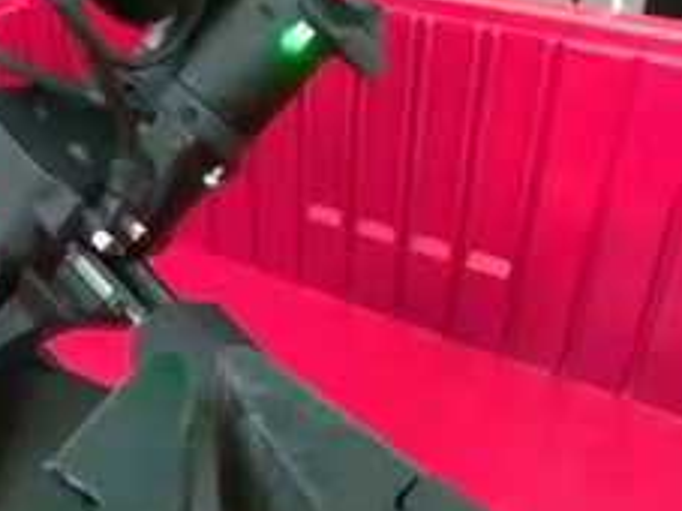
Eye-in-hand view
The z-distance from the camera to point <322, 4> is 35.2 cm.
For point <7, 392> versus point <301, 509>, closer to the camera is point <301, 509>.
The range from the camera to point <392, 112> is 52.8 cm.
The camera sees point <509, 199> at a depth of 52.1 cm.
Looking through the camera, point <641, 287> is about 51.0 cm away.
